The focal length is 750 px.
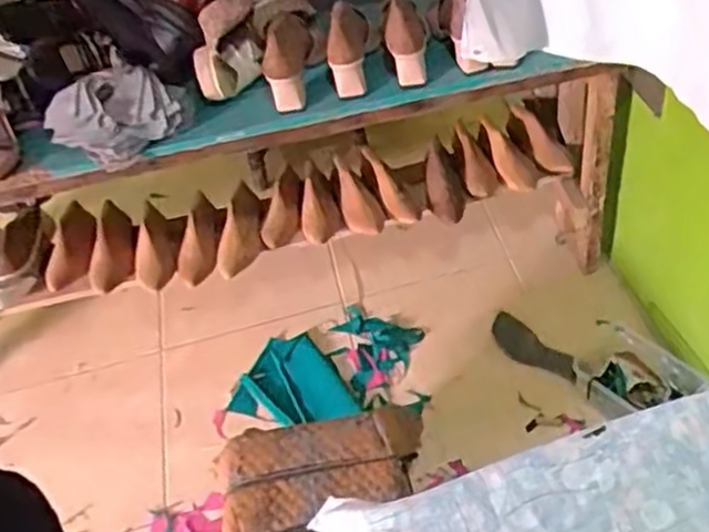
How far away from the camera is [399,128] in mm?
2068

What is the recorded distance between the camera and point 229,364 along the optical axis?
5.911 ft

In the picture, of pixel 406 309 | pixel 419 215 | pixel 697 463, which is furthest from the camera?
pixel 406 309

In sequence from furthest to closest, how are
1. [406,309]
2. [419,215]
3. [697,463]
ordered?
1. [406,309]
2. [419,215]
3. [697,463]

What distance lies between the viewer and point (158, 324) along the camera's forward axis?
1.828m

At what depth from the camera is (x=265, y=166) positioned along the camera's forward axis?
197.9 centimetres

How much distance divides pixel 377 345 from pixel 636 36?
844 mm

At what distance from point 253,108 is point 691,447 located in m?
0.911

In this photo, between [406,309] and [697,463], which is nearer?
[697,463]

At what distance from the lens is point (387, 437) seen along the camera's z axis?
1.205m

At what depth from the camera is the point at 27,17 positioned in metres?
1.406

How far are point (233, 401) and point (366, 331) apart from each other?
0.314 metres

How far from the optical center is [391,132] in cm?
208.1

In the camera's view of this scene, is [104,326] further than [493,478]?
Yes

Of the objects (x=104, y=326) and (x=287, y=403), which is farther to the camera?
(x=104, y=326)

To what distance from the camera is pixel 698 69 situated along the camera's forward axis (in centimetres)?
119.8

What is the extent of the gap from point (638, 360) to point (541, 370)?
20.3 centimetres

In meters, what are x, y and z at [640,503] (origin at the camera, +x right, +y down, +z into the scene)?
(0.240, 0.200, 0.608)

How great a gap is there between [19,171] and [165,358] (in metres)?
0.651

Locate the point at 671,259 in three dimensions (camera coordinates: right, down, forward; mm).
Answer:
(915, -15, 2059)

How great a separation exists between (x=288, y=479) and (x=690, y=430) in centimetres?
71.1

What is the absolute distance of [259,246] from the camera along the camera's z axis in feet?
5.376

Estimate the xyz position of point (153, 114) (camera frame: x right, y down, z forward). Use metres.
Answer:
(-0.300, -0.235, 1.234)
